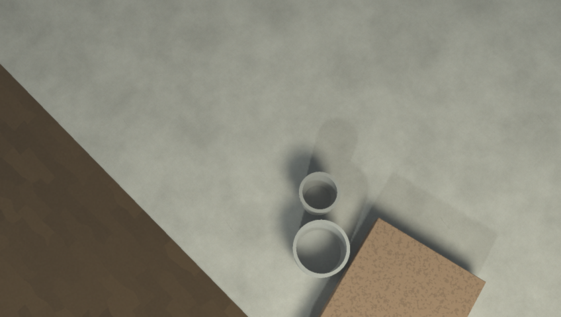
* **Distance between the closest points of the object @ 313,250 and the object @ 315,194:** 0.9 centimeters
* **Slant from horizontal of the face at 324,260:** 0°
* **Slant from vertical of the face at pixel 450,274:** 90°
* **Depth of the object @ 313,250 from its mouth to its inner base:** 5.3 centimeters
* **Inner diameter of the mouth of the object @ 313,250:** 5.8 centimeters
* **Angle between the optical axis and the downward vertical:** 14°
